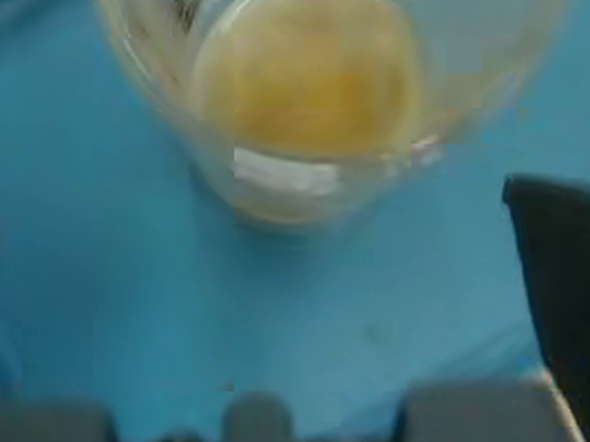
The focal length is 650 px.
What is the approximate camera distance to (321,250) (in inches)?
7.25

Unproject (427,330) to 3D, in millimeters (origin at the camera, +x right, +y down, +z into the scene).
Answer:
(37, 30, 183)

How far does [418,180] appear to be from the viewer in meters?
0.187

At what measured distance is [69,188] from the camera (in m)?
0.183

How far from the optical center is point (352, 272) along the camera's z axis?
0.184m

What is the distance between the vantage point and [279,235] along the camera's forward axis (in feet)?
0.606

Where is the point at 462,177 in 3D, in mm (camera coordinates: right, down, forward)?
(47, -12, 188)

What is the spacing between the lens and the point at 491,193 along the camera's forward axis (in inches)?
7.38

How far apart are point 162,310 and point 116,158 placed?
0.149 ft

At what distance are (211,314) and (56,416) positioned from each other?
12.8 cm

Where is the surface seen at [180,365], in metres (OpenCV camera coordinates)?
(-0.032, 0.040, 0.179)

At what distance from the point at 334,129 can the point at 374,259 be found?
0.124ft

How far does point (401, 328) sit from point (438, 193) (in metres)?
0.039

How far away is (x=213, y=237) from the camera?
184 millimetres

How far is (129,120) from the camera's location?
0.610 feet

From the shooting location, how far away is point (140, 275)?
0.182 m

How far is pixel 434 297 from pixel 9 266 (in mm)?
120
